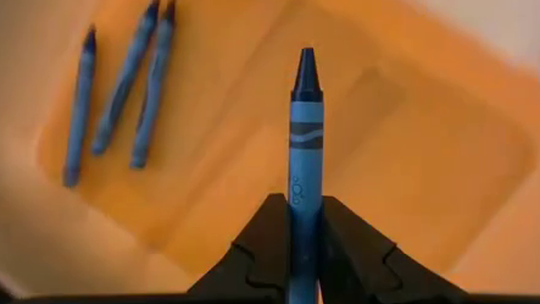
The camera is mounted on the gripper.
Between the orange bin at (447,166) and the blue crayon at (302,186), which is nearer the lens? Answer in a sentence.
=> Looking at the blue crayon at (302,186) and the orange bin at (447,166), what sits nearer the lens is the blue crayon.
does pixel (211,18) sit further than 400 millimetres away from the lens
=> No.
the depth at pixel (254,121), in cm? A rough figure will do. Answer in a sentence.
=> From the lens, pixel (254,121) is about 21 centimetres away.
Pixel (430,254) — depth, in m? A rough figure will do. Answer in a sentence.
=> Along the camera's viewing axis, pixel (430,254) is 0.20 metres out.
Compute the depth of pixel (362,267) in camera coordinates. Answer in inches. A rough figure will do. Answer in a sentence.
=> The z-distance from the camera to pixel (362,267) is 3 inches.
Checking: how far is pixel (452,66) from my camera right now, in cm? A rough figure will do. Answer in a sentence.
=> The depth of pixel (452,66) is 18 centimetres.
